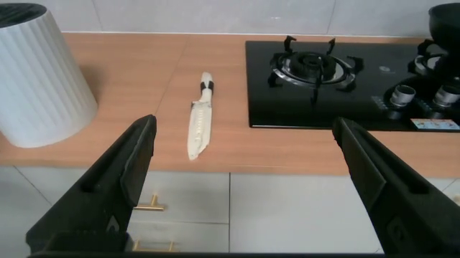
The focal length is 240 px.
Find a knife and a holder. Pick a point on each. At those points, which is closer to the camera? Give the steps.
Knife: pixel (200, 118), depth ≈ 44.2 cm
Holder: pixel (39, 75), depth ≈ 36.6 cm
Depths: 36.6 < 44.2
Closer: holder
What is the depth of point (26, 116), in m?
0.367
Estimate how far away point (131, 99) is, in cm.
49.8
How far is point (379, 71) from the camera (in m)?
0.593
